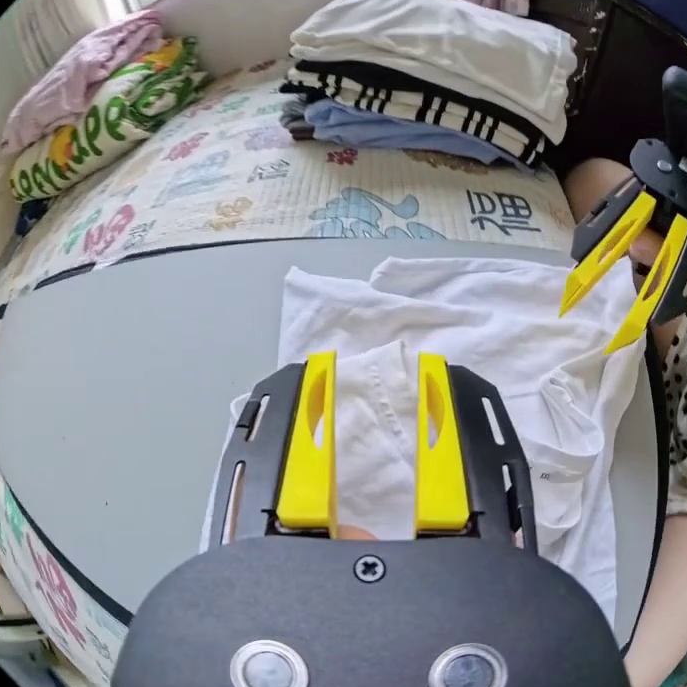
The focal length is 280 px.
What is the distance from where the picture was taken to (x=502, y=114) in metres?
0.31

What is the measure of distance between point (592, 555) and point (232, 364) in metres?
0.48

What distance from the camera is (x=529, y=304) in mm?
287

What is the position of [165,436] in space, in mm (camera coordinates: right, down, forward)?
(-225, 113, 304)

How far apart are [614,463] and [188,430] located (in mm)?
506

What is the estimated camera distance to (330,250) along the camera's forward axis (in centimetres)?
36.4

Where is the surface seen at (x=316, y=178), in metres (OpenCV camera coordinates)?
(-0.055, -0.293, 0.455)

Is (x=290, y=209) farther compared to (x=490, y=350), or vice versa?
(x=290, y=209)

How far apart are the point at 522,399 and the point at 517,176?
0.42 m

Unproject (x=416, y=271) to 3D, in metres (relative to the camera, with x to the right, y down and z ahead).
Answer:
(0.087, -0.088, 0.327)

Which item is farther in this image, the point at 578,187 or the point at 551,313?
the point at 578,187

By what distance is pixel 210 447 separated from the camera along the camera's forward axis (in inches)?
11.43

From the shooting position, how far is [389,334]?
299 mm

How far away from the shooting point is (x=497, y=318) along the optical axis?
11.01 inches

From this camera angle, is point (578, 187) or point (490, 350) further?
point (578, 187)

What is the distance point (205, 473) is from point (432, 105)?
0.60 meters

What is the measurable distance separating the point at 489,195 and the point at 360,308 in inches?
12.26

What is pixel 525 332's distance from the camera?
264mm

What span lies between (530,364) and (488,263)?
139mm

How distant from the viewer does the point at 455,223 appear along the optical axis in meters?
0.37

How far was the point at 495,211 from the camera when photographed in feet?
1.22
